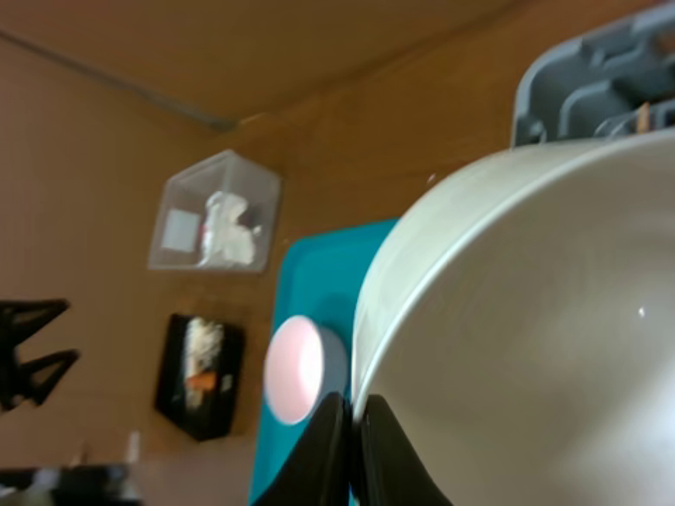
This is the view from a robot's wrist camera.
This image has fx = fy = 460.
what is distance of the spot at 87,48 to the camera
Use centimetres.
about 79.3 cm

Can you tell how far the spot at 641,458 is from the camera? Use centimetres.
about 13.4 cm

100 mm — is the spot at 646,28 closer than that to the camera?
no

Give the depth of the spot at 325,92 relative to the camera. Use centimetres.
about 70.7 cm

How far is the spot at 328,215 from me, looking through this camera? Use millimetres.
about 622 mm

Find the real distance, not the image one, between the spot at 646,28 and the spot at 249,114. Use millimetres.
about 782 mm

